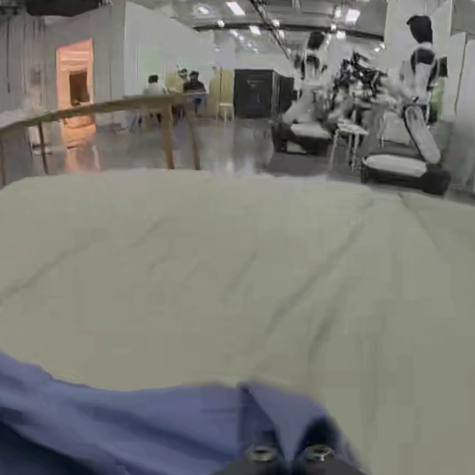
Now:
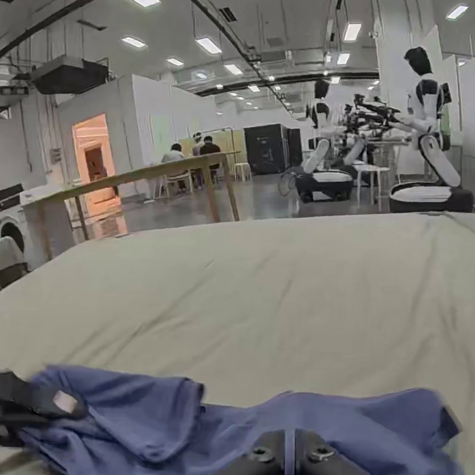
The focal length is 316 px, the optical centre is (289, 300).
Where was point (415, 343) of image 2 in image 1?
[253, 366]
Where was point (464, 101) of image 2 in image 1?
[465, 80]
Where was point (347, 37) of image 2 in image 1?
out of view
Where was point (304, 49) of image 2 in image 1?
[314, 0]
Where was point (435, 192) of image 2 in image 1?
[408, 164]
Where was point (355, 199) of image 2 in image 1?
[328, 157]
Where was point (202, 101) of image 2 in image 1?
[199, 35]
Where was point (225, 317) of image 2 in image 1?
[81, 292]
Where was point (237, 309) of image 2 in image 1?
[97, 284]
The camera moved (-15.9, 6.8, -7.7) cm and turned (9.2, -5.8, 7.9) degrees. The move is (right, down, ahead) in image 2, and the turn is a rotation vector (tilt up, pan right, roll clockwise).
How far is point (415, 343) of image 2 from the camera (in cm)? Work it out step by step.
Same point in image 1: (253, 366)
Lens distortion: too large to triangulate
Depth ≈ 39.7 cm
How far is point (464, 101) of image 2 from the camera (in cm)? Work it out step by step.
Same point in image 1: (465, 80)
Lens distortion: too large to triangulate
Depth ≈ 296.2 cm
